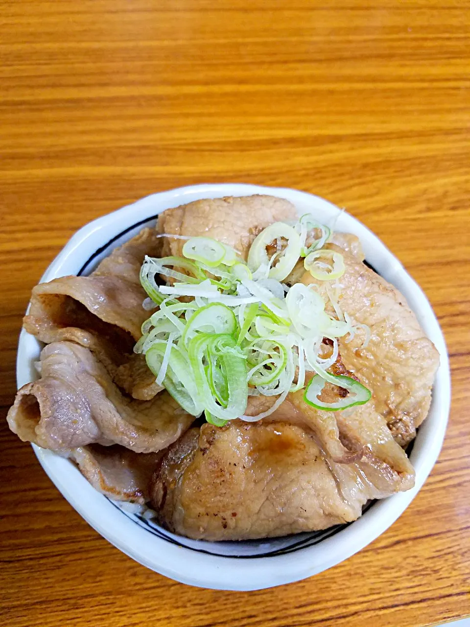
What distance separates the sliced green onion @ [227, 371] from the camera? 21.8 cm
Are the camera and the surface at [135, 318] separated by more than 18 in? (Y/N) N
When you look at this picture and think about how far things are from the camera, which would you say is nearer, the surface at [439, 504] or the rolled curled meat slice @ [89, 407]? The rolled curled meat slice @ [89, 407]
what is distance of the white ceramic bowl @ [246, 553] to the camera 22.6 cm
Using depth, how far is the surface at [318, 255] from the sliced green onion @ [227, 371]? 5.7 cm
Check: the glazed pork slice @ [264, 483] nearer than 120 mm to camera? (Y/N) N
